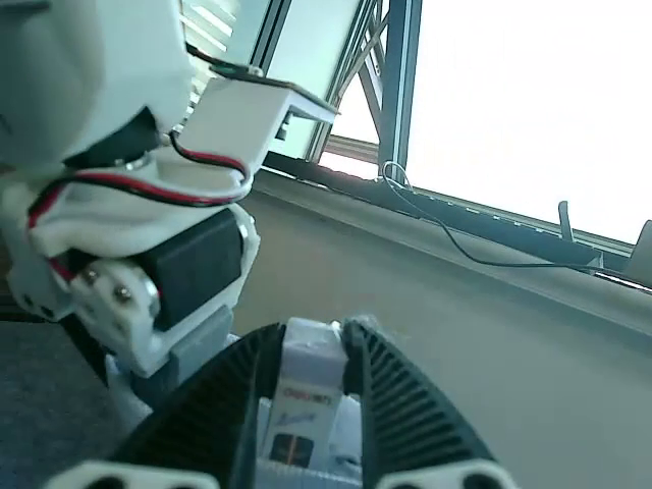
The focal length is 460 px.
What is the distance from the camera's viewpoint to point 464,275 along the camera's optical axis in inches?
18.02

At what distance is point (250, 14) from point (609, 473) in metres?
0.71

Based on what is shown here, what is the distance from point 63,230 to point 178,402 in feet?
0.17

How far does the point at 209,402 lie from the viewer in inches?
3.65

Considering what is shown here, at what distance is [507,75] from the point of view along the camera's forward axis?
75.6 cm

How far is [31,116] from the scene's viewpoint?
0.11m

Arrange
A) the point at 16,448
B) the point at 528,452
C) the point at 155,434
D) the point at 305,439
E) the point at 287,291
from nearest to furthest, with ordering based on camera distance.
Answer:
1. the point at 155,434
2. the point at 305,439
3. the point at 16,448
4. the point at 528,452
5. the point at 287,291

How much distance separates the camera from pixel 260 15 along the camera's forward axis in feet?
2.30

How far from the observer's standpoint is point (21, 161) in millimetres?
119

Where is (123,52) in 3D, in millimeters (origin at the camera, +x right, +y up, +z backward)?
(-46, 41, -98)

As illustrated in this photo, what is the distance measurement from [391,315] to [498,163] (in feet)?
1.37

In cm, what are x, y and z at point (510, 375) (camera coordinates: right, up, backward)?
(15.9, -12.0, -42.3)

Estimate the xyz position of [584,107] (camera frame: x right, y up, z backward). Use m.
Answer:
(0.367, 0.205, -0.687)

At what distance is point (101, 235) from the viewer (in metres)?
0.11

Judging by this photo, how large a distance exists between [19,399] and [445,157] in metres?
0.72

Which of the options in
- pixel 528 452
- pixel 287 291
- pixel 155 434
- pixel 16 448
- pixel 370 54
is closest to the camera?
pixel 155 434

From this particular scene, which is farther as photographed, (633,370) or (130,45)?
(633,370)

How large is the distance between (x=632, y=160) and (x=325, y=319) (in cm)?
49.6

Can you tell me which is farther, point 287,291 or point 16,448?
point 287,291

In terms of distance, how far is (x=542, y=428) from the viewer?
403mm

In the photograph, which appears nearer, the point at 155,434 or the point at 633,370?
the point at 155,434

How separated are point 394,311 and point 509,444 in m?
0.17

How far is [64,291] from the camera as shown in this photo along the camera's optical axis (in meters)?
0.12
